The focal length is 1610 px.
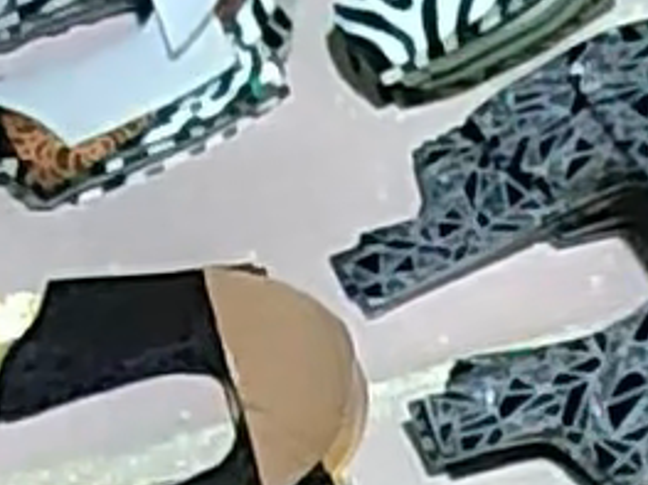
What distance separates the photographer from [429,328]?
70.6 cm

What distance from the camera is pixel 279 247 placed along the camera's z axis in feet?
2.347

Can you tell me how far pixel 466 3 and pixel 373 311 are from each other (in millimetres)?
162

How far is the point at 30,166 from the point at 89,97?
0.145 ft

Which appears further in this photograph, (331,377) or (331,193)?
(331,193)

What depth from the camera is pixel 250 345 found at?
26.39 inches

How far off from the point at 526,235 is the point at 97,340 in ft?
0.634

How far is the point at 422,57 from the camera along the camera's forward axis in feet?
2.488

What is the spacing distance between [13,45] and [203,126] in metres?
0.111

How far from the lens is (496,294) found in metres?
0.716

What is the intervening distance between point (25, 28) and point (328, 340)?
23.7cm

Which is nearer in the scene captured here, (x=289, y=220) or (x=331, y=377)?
(x=331, y=377)

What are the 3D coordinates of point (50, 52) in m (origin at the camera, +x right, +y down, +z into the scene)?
(-0.134, -0.093, 0.782)

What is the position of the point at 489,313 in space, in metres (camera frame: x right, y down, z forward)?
(0.073, 0.032, 0.715)

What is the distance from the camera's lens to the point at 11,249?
704mm

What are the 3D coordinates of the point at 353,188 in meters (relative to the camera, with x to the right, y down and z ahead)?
(0.013, -0.025, 0.737)

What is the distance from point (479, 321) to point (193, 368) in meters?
0.132

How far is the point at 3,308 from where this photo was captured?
0.680 m

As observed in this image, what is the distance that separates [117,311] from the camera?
2.254 feet

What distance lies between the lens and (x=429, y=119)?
775 mm
